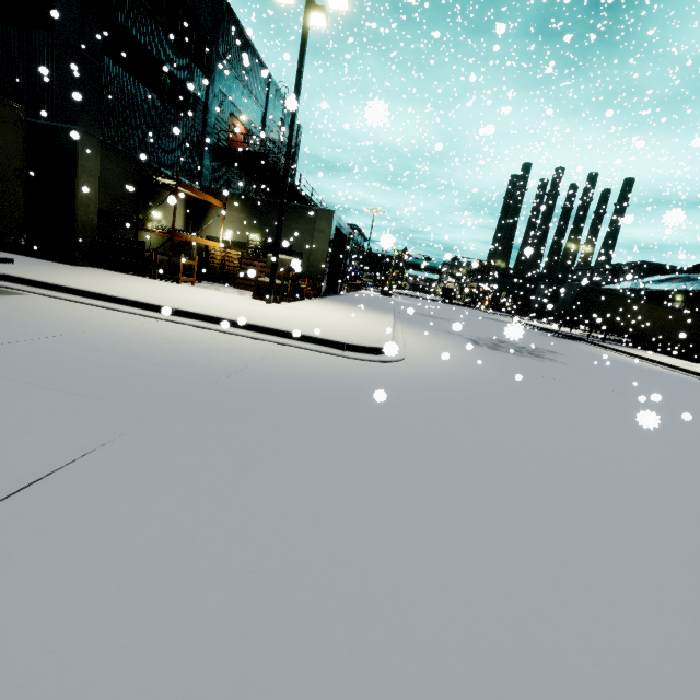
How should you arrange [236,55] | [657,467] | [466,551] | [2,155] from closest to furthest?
[466,551]
[657,467]
[2,155]
[236,55]

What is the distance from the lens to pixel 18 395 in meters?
3.53

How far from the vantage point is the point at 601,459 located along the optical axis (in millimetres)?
4648

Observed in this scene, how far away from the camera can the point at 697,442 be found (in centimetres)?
629

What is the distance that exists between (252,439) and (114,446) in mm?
1159

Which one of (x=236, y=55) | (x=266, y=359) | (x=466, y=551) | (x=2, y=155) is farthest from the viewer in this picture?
(x=236, y=55)

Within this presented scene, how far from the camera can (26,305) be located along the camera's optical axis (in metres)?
7.22

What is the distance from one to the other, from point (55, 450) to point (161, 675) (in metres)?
2.11

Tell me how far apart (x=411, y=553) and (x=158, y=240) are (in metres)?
20.2

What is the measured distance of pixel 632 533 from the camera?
10.2 ft

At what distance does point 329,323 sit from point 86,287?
6444mm

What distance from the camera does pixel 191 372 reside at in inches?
200

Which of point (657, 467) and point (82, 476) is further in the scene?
point (657, 467)

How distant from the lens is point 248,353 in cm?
663

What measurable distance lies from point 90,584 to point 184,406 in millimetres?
2320

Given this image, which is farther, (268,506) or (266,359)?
(266,359)

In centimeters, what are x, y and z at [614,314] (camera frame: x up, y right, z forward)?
(280, 2080, 2756)

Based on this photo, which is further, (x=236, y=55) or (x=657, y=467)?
(x=236, y=55)

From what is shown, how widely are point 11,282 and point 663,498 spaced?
13542 mm

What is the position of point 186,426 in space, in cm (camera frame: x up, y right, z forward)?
(-77, -165, 354)

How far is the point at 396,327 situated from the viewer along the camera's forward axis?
14.5m

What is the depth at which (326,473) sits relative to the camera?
10.4ft

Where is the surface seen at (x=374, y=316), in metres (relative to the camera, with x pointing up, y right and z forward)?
(1.47, 1.08, 15.39)
